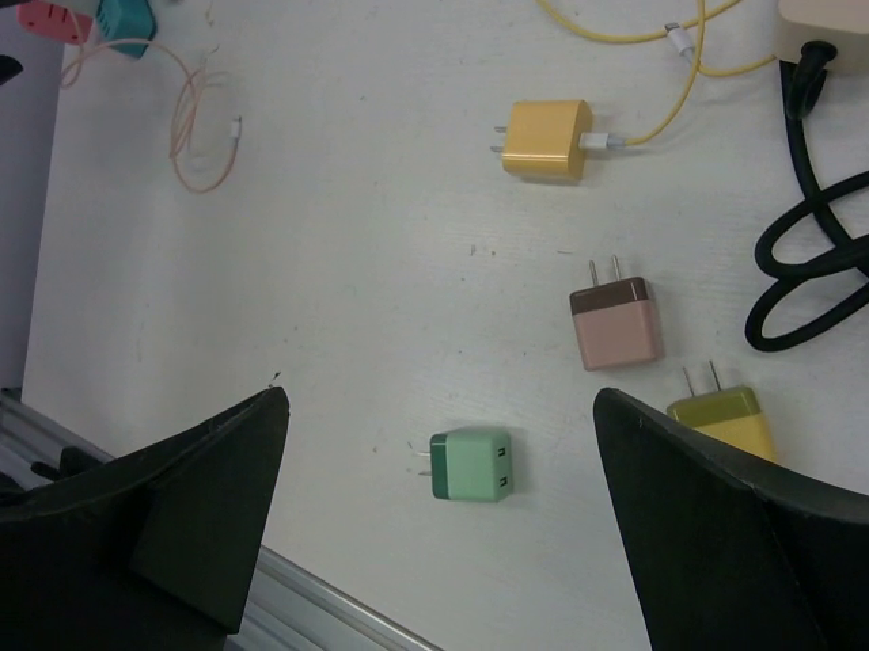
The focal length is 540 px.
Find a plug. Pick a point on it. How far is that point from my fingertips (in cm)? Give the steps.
Where the fingertips would meet: pixel (440, 398), depth ≈ 14.9 cm
Plug: pixel (617, 322), depth ≈ 27.9 cm
Ahead = object depth - fingertip depth = 27.9 - 14.9 = 13.0 cm
Right of the fingertips ≈ 9.1 cm
Down from the fingertips ≈ -2.4 cm
Total distance = √(ahead² + right² + down²) = √(13.0² + 9.1² + (-2.4)²) = 16.0 cm
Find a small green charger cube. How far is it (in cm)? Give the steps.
Position in the image: (471, 457)
Opposite edges: (432, 464), (511, 464)
Span in pixels = 511 - 432 = 79 px
Physical span ≈ 4.8 cm
Distance = focal length · physical span / span in pixels = 540 · 4.8 / 79 = 32.8 cm
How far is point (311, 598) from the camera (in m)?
0.416
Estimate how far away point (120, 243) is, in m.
0.583
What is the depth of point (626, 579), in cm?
29.7
